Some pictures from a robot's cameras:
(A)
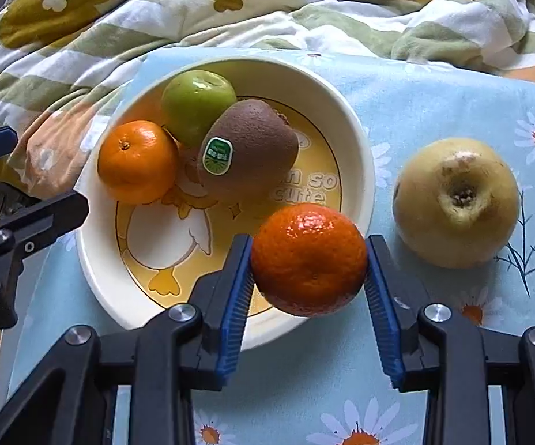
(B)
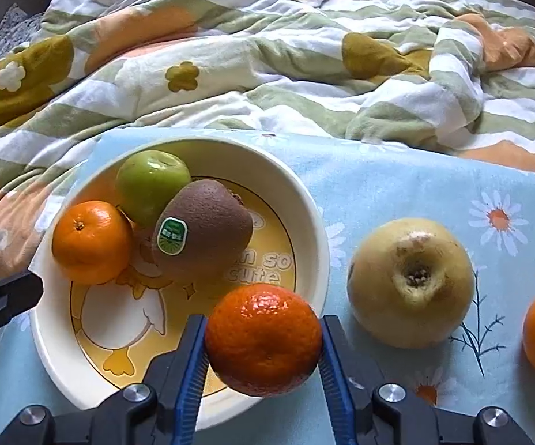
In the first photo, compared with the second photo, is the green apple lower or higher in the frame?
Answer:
Higher
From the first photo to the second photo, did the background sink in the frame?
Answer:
Yes
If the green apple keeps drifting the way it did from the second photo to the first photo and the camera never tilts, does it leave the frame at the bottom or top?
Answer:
Top
